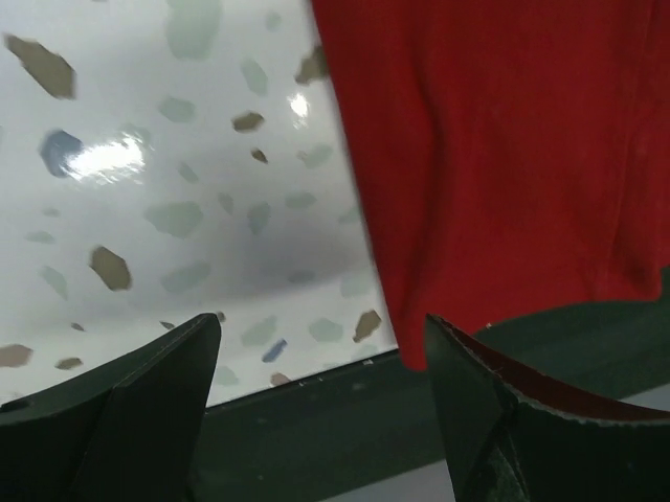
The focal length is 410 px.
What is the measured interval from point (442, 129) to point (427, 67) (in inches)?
0.91

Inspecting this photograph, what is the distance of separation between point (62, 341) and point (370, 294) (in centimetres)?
13.2

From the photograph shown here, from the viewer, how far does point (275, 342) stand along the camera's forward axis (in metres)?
0.193

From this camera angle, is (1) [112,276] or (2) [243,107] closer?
(2) [243,107]

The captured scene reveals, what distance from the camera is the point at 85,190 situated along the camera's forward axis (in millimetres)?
138

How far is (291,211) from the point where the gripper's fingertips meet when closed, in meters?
0.044

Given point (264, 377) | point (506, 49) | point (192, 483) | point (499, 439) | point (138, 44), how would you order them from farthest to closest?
1. point (192, 483)
2. point (264, 377)
3. point (506, 49)
4. point (138, 44)
5. point (499, 439)

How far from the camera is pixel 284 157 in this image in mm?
148

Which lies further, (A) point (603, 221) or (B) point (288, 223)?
(A) point (603, 221)

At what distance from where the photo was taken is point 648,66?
15.6 cm

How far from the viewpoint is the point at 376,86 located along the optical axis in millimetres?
140

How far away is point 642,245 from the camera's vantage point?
202 millimetres

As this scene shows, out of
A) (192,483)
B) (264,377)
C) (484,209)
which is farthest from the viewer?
(192,483)

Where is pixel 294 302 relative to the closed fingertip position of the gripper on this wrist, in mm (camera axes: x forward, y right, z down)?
(35, -13, -3)

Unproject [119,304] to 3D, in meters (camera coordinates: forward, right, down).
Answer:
(0.164, -0.090, 0.020)

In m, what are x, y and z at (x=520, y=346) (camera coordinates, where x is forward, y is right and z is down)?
(0.231, 0.102, 0.053)

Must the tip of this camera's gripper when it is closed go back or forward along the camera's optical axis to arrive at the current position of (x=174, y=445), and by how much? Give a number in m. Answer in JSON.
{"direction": "back", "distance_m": 0.042}

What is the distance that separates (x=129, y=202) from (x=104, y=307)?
0.161 ft

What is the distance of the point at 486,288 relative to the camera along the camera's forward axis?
20.0 centimetres

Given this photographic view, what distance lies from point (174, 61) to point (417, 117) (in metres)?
0.083

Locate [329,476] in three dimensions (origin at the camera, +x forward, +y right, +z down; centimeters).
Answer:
(25.3, -0.8, 13.9)

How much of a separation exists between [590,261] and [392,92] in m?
0.136

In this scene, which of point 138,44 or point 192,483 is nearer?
point 138,44

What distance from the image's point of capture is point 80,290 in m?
0.157

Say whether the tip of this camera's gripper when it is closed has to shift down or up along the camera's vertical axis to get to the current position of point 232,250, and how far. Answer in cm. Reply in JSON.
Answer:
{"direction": "up", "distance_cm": 2.6}

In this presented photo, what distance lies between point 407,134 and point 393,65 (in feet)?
0.082

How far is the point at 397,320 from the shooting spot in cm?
19.9
